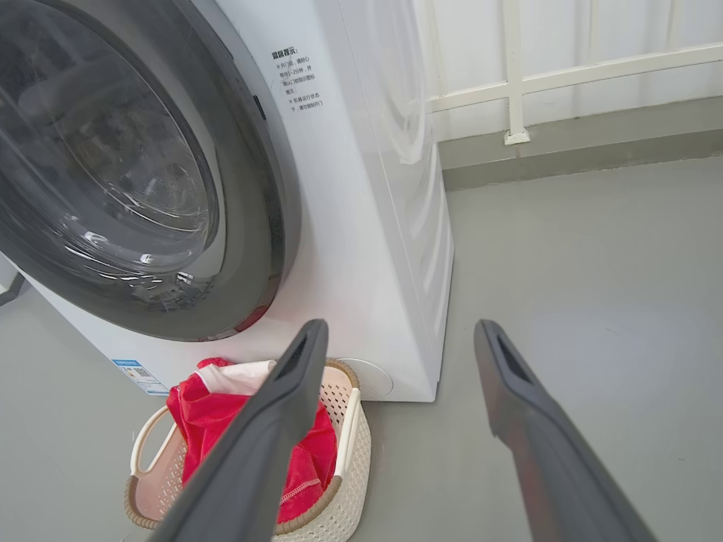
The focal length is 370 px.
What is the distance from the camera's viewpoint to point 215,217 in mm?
389

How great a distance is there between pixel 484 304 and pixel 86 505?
30.39 inches

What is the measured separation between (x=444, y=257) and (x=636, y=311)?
347mm

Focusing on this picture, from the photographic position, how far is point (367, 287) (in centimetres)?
43.9

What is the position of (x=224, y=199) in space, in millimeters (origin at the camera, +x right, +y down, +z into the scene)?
(-131, -68, 364)

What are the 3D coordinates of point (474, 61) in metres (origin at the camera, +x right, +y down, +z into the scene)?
(0.348, -0.644, 1.097)

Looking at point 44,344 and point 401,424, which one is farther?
point 44,344

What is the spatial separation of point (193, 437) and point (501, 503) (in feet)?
1.359

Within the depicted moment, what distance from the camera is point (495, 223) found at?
0.950 metres

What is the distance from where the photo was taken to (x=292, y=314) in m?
0.500

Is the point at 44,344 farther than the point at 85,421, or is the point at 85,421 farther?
the point at 44,344

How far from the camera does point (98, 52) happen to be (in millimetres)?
355

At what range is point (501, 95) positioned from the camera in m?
1.086

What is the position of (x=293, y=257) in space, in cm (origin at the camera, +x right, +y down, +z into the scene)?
(-7.5, -1.5, 41.7)

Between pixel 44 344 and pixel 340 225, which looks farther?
pixel 44 344

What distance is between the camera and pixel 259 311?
44.7 centimetres

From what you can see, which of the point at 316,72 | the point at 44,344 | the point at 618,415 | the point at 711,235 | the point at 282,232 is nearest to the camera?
the point at 316,72

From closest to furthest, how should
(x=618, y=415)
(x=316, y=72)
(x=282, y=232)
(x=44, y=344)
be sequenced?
(x=316, y=72) → (x=282, y=232) → (x=618, y=415) → (x=44, y=344)

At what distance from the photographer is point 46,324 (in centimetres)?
117.8

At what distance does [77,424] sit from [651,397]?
1.051m

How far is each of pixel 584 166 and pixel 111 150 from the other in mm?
1141

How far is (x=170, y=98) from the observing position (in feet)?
1.035

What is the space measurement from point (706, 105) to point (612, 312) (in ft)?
2.986
